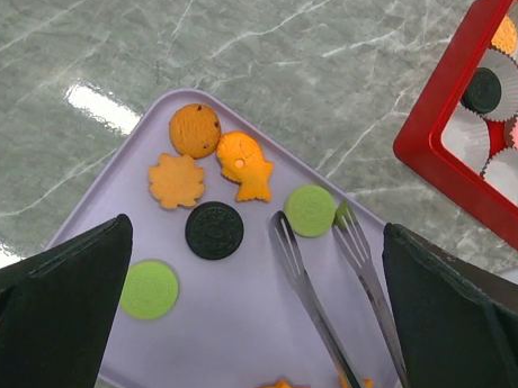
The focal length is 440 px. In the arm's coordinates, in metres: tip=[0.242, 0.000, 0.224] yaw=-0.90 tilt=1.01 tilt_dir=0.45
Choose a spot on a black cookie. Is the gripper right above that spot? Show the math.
Black cookie: at (481, 90)
Going straight down, the gripper lands at: (180, 223)
Gap right in the picture: about 0.280 m
Gap up in the picture: about 0.130 m
Picture right, in the arm's axes = (cos(yaw), sin(yaw)) = (cos(-0.90), sin(-0.90)) = (0.622, -0.783)
Picture up, in the arm's axes = (-sin(yaw), cos(yaw)) = (0.783, 0.622)
Move = gap right * picture right + gap up * picture up = 0.280 * (0.622, -0.783) + 0.130 * (0.783, 0.622) = (0.276, -0.138) m
Goal = tip + move = (0.242, 0.000) + (0.276, -0.138) = (0.518, -0.138) m
Length of the move = sqrt(0.276^2 + (-0.138)^2) = 0.309 m
Lined up (within 0.02 m)? 0.309 >= 0.02, so no
